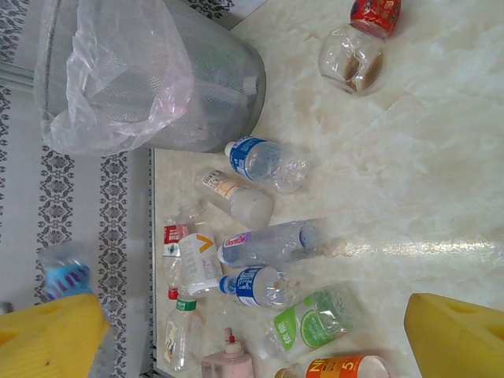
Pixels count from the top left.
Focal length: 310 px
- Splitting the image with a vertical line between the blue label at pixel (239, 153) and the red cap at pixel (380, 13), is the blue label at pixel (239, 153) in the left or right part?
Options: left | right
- left
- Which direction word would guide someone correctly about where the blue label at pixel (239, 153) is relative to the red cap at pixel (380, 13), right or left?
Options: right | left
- left
